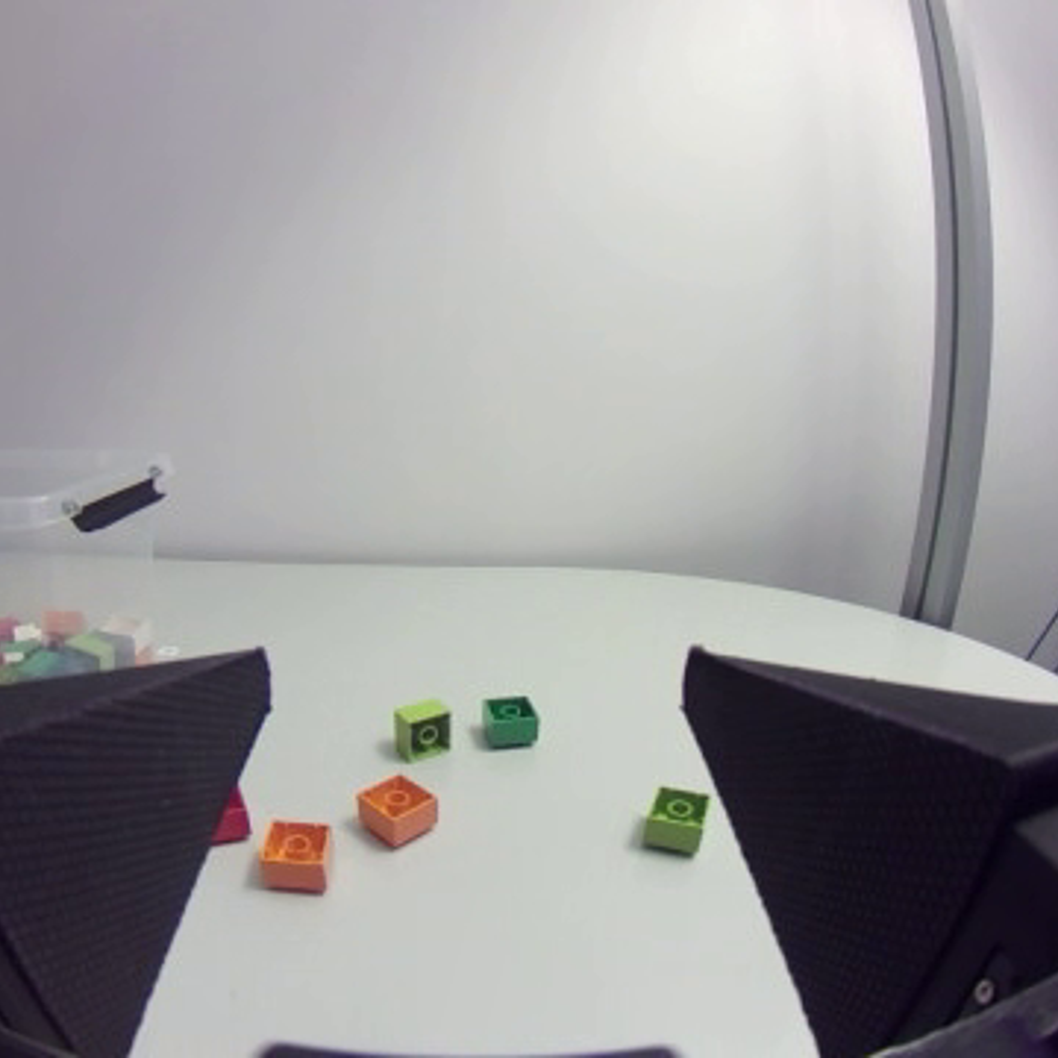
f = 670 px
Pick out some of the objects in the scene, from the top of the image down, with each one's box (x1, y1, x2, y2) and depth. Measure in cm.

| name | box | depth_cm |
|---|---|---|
| lime green toy block | [482, 697, 538, 749] | 41.5 |
| lime green toy block | [394, 699, 450, 761] | 40.2 |
| orange toy block | [356, 776, 438, 846] | 33.5 |
| lime green toy block | [644, 788, 708, 855] | 30.9 |
| orange toy block | [259, 820, 329, 893] | 28.2 |

